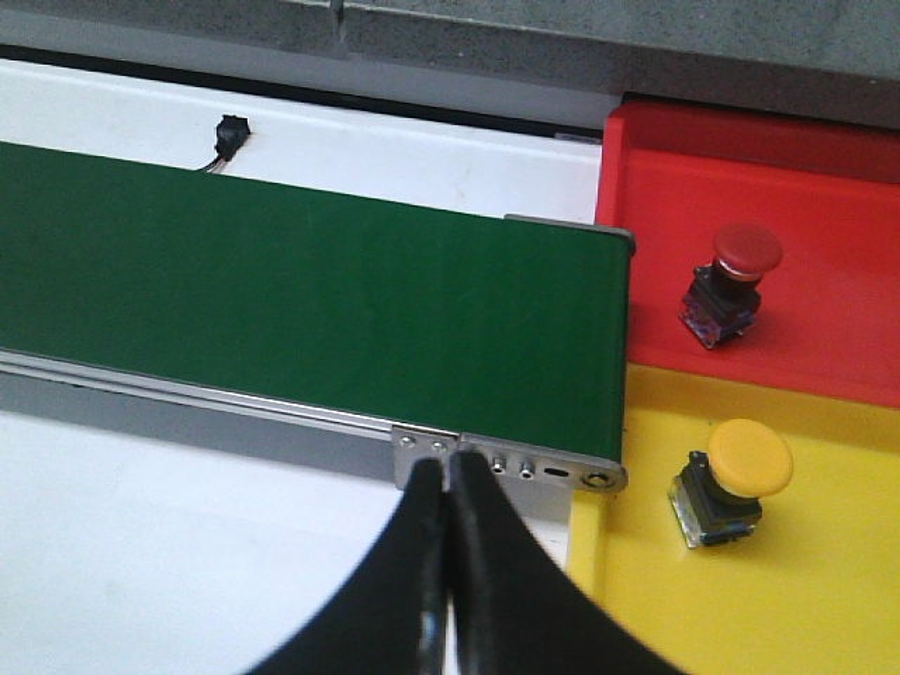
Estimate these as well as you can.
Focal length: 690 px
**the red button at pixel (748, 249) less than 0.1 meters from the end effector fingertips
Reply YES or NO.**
NO

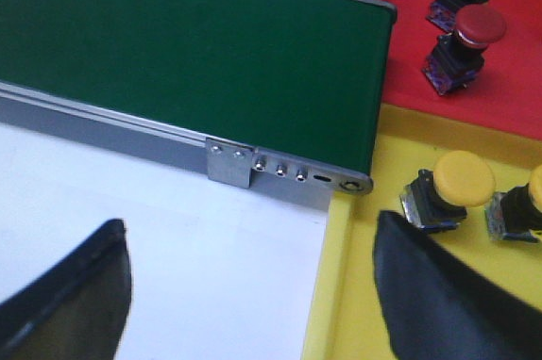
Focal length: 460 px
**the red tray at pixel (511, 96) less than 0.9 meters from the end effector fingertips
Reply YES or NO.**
YES

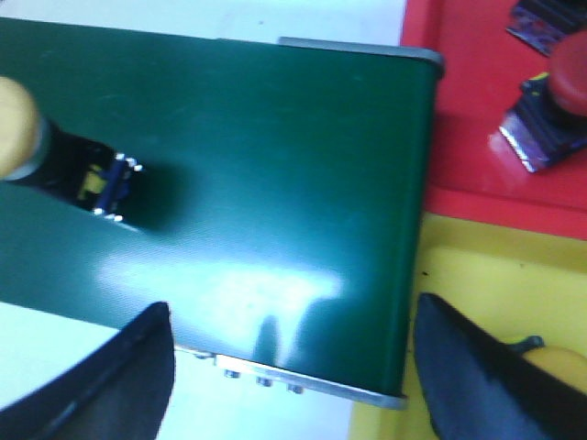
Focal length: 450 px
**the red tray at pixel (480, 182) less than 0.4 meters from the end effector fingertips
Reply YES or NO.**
YES

